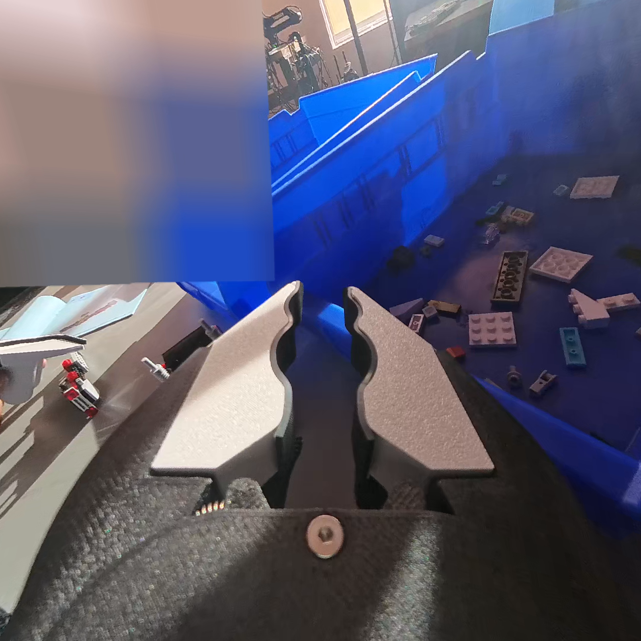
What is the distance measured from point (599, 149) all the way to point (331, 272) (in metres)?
0.25

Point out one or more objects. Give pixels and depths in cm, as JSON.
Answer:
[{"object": "large blue bin", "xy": [565, 430], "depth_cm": 10.1}]

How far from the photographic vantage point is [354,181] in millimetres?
233

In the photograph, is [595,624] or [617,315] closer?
[595,624]

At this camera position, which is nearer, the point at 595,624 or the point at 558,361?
the point at 595,624

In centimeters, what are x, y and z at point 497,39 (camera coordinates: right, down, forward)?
(15.0, -23.8, 26.6)

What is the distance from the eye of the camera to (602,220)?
0.704 feet

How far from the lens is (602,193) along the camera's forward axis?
226 mm

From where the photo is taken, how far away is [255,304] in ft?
0.83

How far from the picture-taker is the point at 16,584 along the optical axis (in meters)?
0.21

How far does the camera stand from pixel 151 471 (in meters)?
0.06

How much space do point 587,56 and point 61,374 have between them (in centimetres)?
59.1

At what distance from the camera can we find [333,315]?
7.22 inches

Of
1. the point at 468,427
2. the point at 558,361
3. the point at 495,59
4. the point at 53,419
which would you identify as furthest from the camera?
the point at 53,419

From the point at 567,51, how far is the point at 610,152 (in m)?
0.09

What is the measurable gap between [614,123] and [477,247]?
0.477 ft

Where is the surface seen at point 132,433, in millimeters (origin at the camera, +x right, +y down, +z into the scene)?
(-41, 25, 71)

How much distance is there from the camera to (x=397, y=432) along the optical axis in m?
0.07
